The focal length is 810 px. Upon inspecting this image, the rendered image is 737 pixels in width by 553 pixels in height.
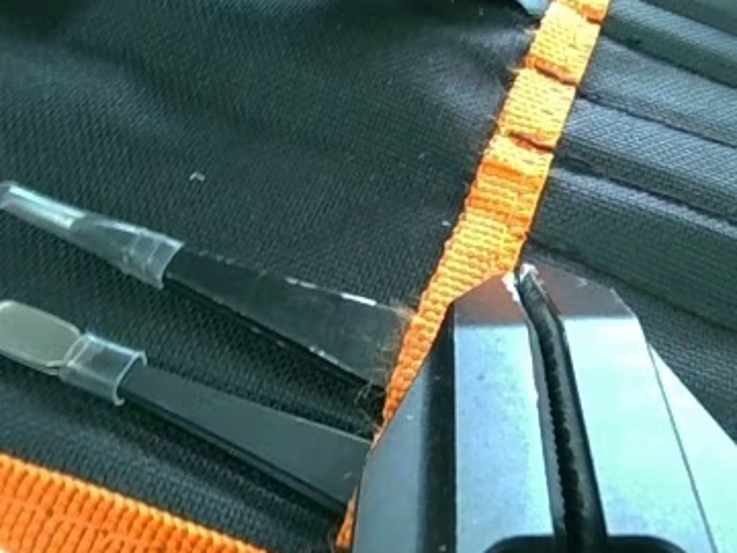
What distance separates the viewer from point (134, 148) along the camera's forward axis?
0.387ft

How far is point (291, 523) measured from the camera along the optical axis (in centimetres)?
9.4

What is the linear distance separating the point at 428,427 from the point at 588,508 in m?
0.01

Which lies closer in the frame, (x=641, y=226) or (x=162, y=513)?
(x=162, y=513)

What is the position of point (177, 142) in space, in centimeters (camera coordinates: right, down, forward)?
(-2.8, -2.0, 11.9)

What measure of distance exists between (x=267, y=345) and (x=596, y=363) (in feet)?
0.15

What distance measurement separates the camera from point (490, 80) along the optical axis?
0.410 ft

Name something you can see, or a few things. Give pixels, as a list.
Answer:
- orange slot band [494, 193]

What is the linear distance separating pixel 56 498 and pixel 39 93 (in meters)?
0.06

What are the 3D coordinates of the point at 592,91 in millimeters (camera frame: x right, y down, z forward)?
(36, -30, 125)

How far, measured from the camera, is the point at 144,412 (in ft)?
0.32

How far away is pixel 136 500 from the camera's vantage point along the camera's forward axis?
0.09m

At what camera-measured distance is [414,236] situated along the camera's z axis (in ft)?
0.37

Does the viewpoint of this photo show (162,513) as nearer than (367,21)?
Yes

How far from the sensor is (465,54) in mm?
128

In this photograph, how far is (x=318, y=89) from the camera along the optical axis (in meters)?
0.12

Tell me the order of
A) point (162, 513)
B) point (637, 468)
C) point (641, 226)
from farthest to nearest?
point (641, 226)
point (162, 513)
point (637, 468)

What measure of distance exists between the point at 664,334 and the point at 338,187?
5.0 cm
